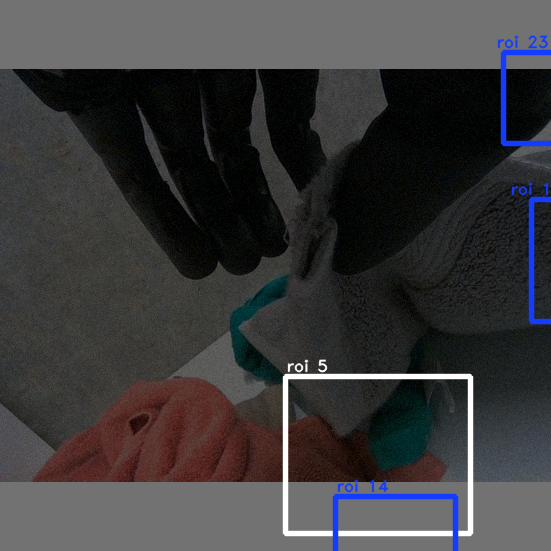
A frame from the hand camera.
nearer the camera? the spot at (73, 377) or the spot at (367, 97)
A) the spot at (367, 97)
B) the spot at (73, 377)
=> B
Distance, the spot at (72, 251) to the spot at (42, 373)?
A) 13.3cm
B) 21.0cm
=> B
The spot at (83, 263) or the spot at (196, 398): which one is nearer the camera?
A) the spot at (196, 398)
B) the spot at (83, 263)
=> A
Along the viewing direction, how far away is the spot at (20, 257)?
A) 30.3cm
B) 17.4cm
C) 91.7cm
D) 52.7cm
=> D
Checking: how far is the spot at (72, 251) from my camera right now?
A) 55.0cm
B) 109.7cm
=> A
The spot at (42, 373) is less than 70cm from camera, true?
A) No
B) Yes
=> B
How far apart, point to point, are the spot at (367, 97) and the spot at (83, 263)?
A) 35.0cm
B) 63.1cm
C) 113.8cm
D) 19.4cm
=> B
